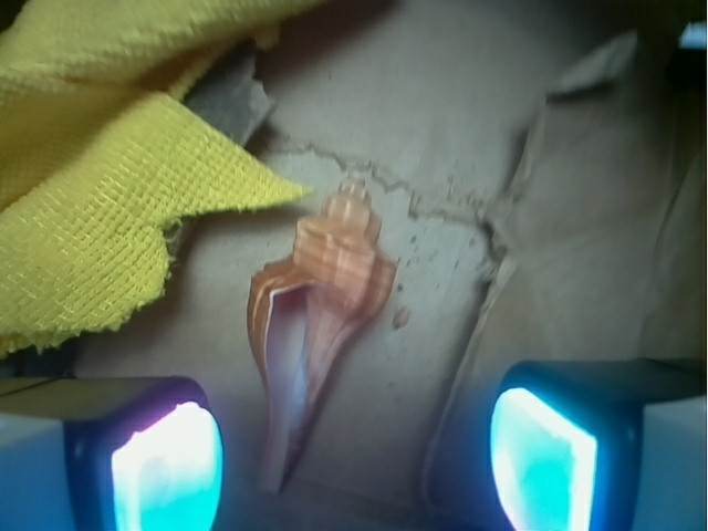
What distance separates the spot at pixel (683, 132) from the camera? No need to be exact.
10 centimeters
Range to the shell at (320, 309)? No need to be exact.
8 centimeters
distance camera the spot at pixel (387, 488)
No need to be exact.
9 centimeters
What's the distance from my viewpoint to the spot at pixel (187, 144)? No need to be exact.
8 centimeters
